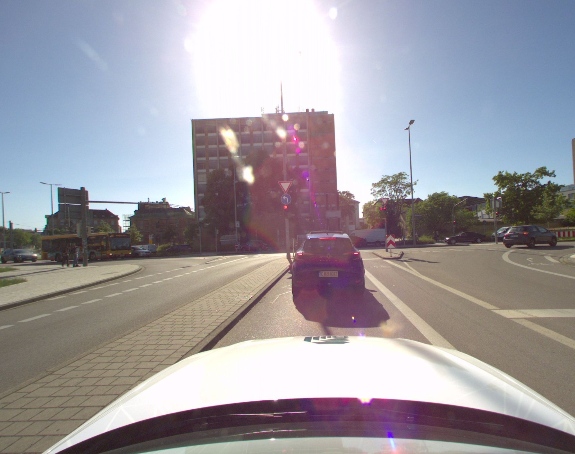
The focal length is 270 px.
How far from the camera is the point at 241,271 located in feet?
40.0

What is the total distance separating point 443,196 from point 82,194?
45104mm

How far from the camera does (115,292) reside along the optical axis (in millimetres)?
9168

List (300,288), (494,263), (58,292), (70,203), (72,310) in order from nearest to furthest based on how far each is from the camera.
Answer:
(300,288)
(72,310)
(58,292)
(494,263)
(70,203)

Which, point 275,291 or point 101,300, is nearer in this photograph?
point 275,291

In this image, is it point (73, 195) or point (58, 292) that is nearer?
point (58, 292)

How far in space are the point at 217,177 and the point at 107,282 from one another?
4497cm

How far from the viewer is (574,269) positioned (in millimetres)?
8654

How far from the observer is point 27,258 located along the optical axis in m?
40.9

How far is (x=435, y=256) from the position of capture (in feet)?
48.6

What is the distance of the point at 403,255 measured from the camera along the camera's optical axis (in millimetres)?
16264

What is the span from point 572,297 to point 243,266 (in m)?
12.6

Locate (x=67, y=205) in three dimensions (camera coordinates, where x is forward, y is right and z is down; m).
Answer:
(23.32, -16.55, -1.60)

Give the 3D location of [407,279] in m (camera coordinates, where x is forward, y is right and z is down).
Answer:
(8.37, 3.93, 1.67)

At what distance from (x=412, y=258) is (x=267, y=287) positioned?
10357mm

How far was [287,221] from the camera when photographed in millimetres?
55641

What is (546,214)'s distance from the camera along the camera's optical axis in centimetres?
3345

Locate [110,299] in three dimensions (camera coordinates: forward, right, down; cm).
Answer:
(808, -473, 196)

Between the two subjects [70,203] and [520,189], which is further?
[520,189]

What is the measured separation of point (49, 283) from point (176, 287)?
25.1 feet

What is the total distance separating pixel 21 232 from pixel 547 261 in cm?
8546

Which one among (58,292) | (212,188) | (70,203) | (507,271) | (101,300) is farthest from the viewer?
(212,188)

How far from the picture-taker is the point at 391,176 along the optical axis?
68.4 m
